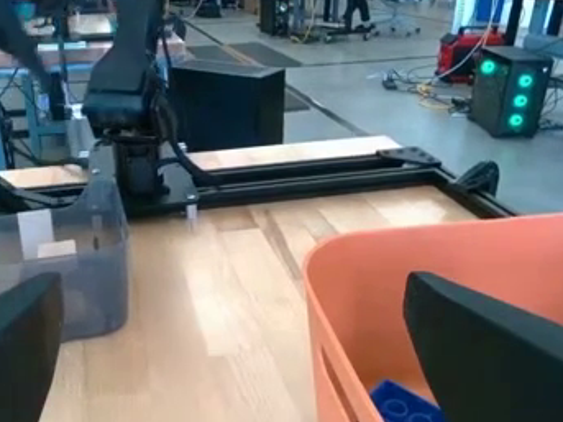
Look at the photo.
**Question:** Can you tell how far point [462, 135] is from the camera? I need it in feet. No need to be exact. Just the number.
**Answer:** 12

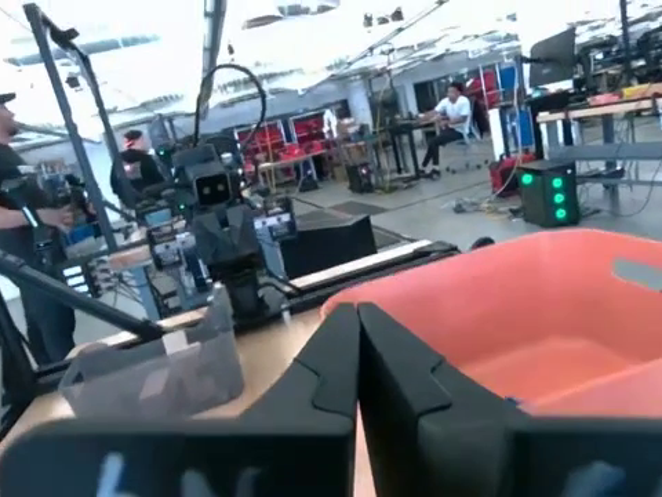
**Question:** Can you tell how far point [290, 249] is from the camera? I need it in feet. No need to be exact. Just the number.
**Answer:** 9

